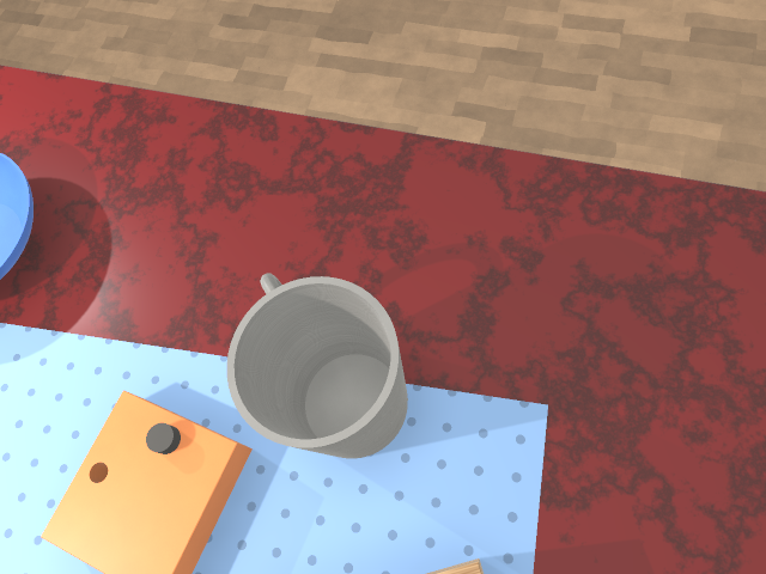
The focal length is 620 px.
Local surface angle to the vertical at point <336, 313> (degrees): 4 degrees
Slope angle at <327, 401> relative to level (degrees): 0 degrees
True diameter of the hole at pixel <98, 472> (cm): 1.4 centimetres
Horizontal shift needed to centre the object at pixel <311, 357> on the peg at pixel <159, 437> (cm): 13.2 centimetres
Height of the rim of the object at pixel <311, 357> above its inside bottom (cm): 12.2 centimetres
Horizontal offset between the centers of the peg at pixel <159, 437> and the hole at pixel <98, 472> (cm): 5.3 centimetres
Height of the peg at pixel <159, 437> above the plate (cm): 1.1 centimetres
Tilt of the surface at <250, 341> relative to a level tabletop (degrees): 86 degrees
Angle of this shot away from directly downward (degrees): 24 degrees
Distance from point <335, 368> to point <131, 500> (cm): 16.8 centimetres
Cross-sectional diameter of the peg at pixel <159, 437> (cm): 2.0 centimetres
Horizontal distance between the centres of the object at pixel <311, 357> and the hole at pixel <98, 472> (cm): 18.5 centimetres
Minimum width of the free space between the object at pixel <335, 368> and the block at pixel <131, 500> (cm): 4.0 centimetres
